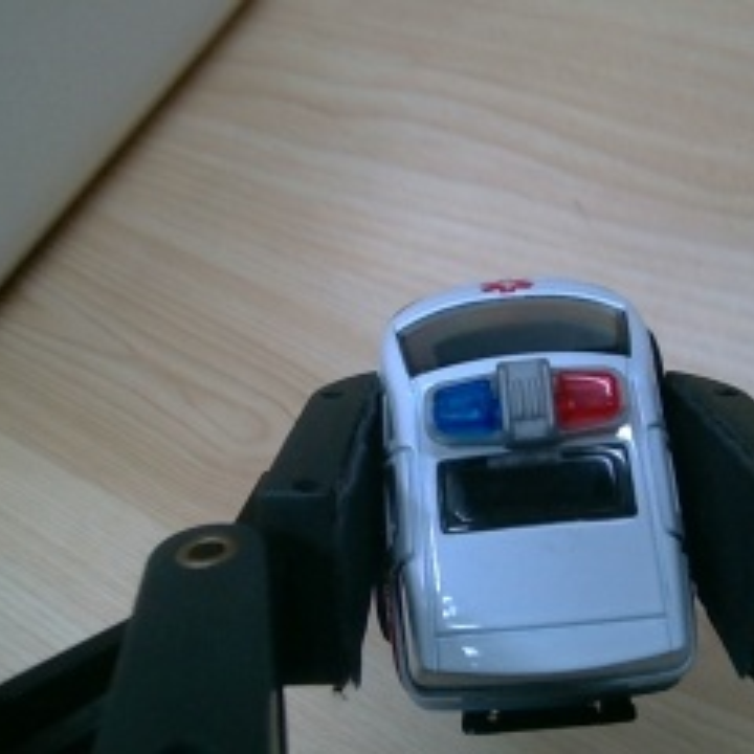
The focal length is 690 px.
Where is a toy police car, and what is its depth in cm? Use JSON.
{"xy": [535, 598], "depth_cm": 7.9}
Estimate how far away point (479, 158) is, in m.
0.225
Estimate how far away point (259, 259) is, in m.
0.219
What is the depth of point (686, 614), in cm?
7.9
